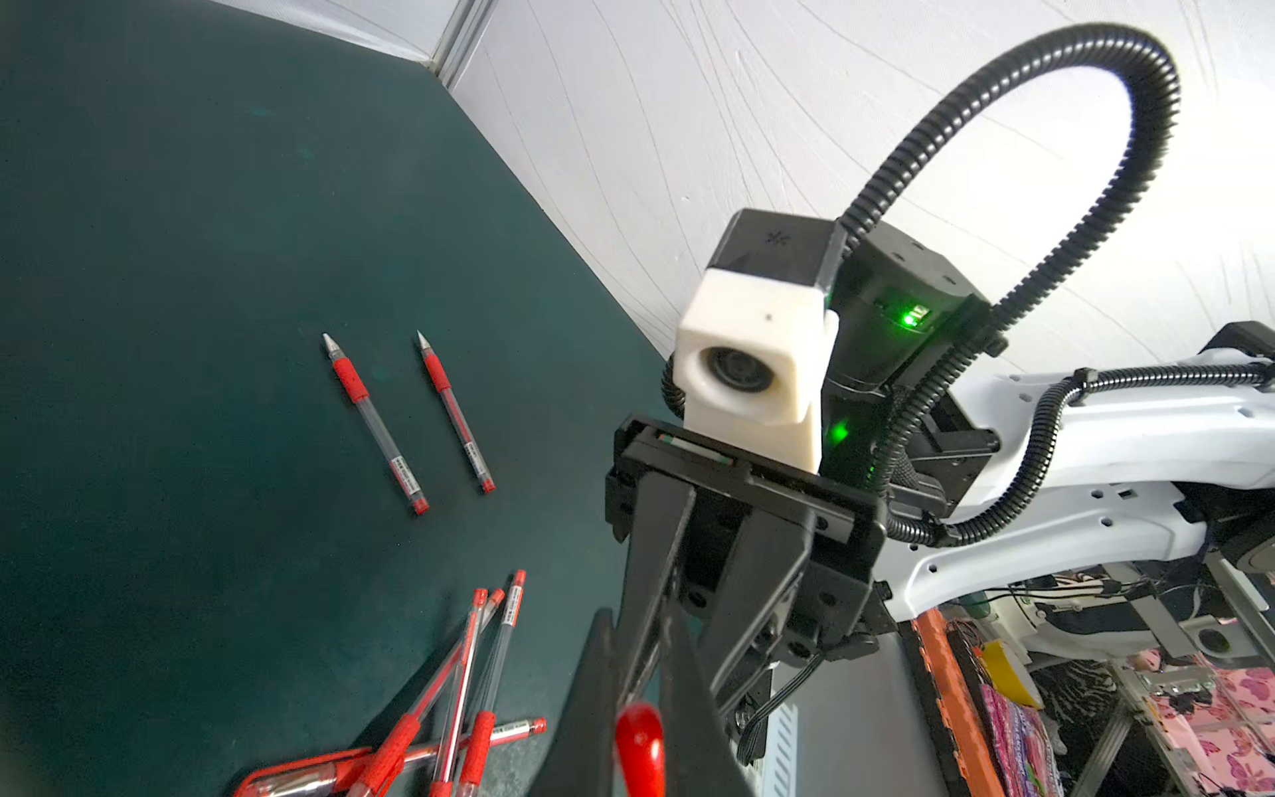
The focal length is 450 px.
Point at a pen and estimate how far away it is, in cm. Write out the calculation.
Pixel: (342, 366)
Opposite edges: (324, 333), (424, 511)
Size in pixels = √((424 - 324)² + (511 - 333)²) = 204 px
Real size ≈ 13.5 cm
Distance from the camera = focal length × real size / size in pixels = 450 × 13.5 / 204 = 29.8 cm
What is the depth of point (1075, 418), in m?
0.251
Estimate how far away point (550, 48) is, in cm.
64.1
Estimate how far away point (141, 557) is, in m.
0.198
